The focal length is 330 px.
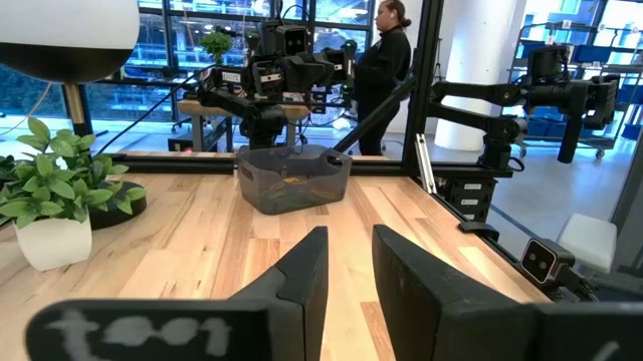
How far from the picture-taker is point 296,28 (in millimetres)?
568

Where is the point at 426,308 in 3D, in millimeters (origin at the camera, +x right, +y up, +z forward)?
(20, -25, 64)

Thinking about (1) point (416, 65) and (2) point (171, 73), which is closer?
(1) point (416, 65)

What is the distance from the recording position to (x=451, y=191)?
847 millimetres

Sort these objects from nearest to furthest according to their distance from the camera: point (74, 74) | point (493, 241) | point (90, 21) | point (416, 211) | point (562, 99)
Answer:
1. point (90, 21)
2. point (74, 74)
3. point (493, 241)
4. point (416, 211)
5. point (562, 99)

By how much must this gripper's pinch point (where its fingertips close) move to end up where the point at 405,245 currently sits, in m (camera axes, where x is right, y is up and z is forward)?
(0.012, 0.002, -0.021)

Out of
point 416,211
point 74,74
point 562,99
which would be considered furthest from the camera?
point 562,99

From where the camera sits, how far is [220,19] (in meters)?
3.38

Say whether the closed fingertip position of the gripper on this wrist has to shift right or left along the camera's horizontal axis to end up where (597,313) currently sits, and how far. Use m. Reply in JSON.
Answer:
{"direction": "right", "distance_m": 0.021}

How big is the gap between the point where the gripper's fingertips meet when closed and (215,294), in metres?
0.31

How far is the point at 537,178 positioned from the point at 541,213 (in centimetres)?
104.3

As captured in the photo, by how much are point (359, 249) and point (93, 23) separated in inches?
17.75

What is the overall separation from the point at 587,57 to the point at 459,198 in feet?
13.95

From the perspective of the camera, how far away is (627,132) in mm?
4152

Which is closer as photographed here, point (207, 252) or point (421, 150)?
point (207, 252)

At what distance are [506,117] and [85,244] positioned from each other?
0.89m

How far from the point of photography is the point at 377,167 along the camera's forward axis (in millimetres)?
807

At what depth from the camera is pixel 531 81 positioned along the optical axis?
0.70m

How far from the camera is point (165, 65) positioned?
352.9 cm

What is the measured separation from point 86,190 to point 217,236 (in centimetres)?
18.1

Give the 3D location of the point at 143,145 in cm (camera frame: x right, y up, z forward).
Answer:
(-171.1, 36.2, 306.5)

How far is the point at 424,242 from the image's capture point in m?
0.51

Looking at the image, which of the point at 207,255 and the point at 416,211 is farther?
the point at 416,211

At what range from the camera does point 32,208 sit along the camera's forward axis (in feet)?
1.07

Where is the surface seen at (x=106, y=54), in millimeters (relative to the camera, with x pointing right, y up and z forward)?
(-285, 171, 424)

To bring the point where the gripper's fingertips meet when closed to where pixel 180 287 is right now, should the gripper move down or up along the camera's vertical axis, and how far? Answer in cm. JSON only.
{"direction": "down", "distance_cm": 10.0}

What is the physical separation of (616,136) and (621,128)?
4.33 inches
